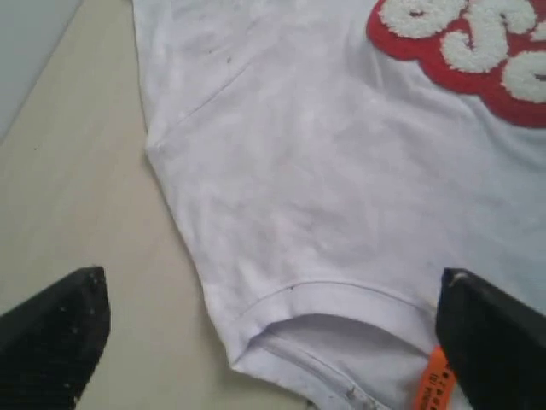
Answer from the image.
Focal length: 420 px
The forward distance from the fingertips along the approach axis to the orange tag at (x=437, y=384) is 5.0 cm.
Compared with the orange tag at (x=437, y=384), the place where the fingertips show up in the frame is higher.
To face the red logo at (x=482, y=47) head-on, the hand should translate 10.9 cm right and 6.2 cm up.
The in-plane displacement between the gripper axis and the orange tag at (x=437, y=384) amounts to 7.4 cm right and 8.2 cm down.
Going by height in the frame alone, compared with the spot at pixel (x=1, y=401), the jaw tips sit higher.
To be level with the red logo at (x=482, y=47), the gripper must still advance 13.2 cm.
